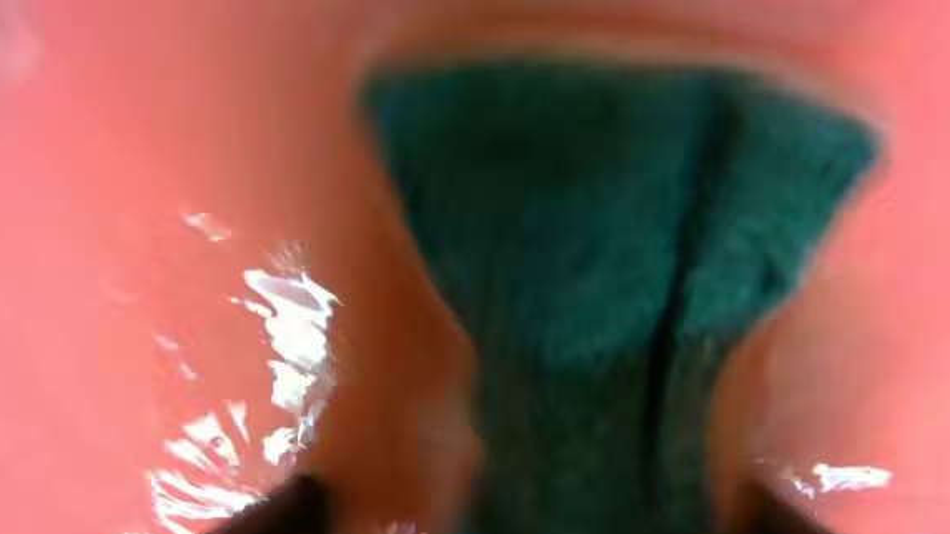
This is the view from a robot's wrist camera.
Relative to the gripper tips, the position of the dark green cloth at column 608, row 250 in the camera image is higher.
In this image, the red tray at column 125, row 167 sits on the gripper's left.
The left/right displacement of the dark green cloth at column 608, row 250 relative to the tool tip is 0.012 metres right.
